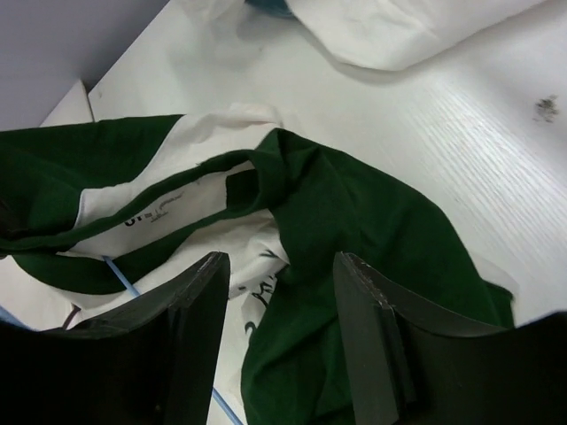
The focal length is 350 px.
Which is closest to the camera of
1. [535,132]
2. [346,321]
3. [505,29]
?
[346,321]

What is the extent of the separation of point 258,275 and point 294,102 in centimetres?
22.0

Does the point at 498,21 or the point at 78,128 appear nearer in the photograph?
the point at 498,21

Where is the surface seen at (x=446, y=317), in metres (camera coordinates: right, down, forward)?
(0.036, 0.023, 0.076)

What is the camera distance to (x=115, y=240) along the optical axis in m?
0.251

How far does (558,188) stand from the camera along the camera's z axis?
0.243 meters

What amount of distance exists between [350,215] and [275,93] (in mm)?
222

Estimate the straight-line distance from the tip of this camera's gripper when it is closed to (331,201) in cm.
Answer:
9.4

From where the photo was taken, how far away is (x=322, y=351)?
0.238m

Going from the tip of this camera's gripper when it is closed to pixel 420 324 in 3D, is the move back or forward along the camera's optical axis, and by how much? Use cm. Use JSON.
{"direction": "back", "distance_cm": 8.0}

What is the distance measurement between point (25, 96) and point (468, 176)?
0.702 meters

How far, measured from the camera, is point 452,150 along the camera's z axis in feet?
0.933

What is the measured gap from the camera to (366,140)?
325mm

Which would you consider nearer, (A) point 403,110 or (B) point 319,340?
(B) point 319,340

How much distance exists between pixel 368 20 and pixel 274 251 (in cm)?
23.3

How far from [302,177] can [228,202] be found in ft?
0.196

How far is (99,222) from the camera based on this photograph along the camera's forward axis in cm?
22.2

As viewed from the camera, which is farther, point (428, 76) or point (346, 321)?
point (428, 76)

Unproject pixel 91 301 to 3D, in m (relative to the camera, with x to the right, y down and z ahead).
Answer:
(-0.137, 0.065, 0.251)

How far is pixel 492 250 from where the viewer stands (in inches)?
10.05

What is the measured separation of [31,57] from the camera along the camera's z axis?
0.559 m

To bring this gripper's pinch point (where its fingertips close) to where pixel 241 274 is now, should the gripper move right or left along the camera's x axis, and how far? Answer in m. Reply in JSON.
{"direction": "left", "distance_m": 0.025}

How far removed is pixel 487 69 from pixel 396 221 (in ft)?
0.546

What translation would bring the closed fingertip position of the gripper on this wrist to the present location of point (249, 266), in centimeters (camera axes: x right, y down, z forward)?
(-2.0, 1.5, 7.9)

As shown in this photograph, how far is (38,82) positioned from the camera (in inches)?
23.40

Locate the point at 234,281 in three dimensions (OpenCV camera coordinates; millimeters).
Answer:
(-30, 46, 228)

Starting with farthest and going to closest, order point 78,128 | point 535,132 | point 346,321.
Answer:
point 78,128
point 535,132
point 346,321
